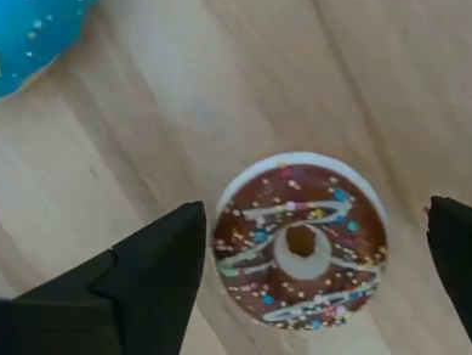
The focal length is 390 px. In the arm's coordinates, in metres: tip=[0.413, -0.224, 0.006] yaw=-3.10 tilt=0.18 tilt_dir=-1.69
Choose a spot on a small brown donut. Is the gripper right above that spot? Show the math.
Small brown donut: pixel (300, 243)
Spot straight below the gripper: (313, 209)
Error right in the image ~ -0.004 m
Error up in the image ~ -0.008 m
Image right, in the arm's axes = (cos(yaw), sin(yaw)) = (cos(-3.10), sin(-3.10)) = (-0.999, -0.042)
Image up, in the arm's axes = (-sin(yaw), cos(yaw)) = (0.042, -0.999)
Move = error right * image right + error up * image up = -0.004 * (-0.999, -0.042) + (-0.008) * (0.042, -0.999) = (0.004, 0.008) m
Goal = tip + move = (0.413, -0.224) + (0.004, 0.008) = (0.417, -0.216) m
Length of the move = sqrt(0.004**2 + 0.008**2) = 0.009 m
Lined up (within 0.02 m)? 0.009 < 0.02, so yes
